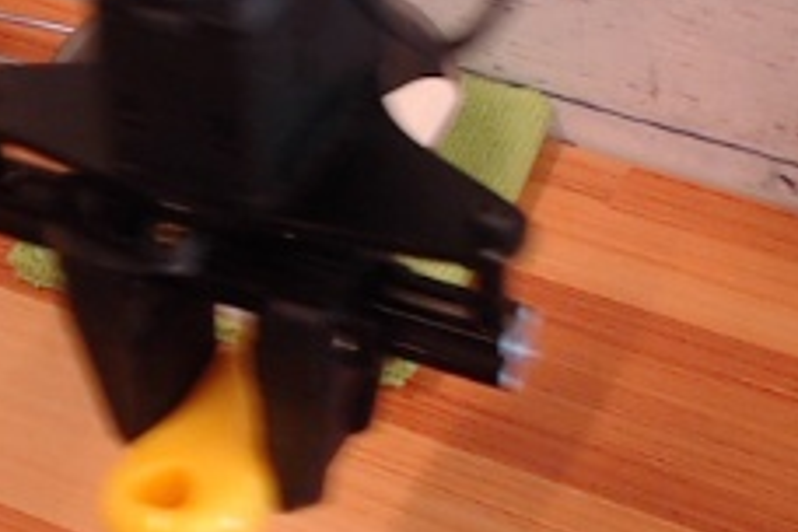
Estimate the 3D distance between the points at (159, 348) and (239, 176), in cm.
5.6
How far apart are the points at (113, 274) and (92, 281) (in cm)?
0.6
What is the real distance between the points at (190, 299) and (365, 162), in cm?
5.6
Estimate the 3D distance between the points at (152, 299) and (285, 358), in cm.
3.3
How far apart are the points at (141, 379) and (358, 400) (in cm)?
3.9
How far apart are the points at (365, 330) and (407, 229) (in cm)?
2.6
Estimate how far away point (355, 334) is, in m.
0.34
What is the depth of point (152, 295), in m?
0.37
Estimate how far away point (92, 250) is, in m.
0.35
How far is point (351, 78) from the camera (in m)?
0.34
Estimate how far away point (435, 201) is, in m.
0.33
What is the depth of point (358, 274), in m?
0.34
